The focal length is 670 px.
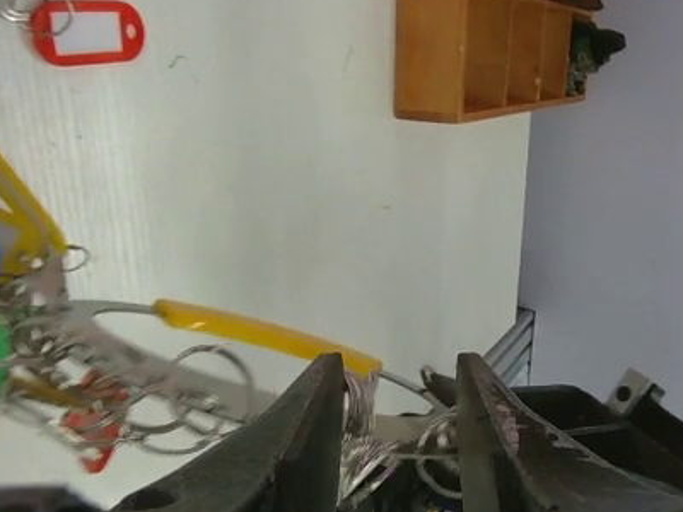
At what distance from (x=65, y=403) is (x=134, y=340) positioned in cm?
14.3

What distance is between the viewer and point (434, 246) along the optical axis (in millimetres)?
551

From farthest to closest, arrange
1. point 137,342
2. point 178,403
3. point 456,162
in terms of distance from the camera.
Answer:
point 456,162 > point 137,342 > point 178,403

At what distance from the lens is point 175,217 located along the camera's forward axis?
1.005 feet

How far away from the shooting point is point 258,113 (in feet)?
1.13

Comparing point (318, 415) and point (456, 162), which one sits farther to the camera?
point (456, 162)

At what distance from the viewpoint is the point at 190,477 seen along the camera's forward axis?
8.2 centimetres

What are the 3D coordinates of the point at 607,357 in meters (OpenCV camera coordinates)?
(0.330, 0.126, 0.798)

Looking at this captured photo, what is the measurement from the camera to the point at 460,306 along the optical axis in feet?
2.05

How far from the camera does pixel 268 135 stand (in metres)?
0.35

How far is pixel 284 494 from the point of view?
74 millimetres

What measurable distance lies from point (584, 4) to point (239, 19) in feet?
1.27

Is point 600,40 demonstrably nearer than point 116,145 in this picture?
No

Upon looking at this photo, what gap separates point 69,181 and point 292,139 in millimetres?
139

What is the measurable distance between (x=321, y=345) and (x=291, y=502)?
6.67 inches

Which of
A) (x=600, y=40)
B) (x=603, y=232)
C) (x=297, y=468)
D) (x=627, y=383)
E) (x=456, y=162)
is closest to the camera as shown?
(x=297, y=468)

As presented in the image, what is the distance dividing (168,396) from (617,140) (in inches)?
27.04

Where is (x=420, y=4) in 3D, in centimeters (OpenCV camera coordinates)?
(5.2, -16.2, 42.9)

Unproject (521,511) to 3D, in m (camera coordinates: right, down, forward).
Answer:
(0.018, 0.026, 0.065)

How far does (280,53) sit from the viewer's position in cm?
35.0

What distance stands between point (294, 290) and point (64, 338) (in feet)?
0.76

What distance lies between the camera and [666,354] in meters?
0.76

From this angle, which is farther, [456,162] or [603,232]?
[603,232]
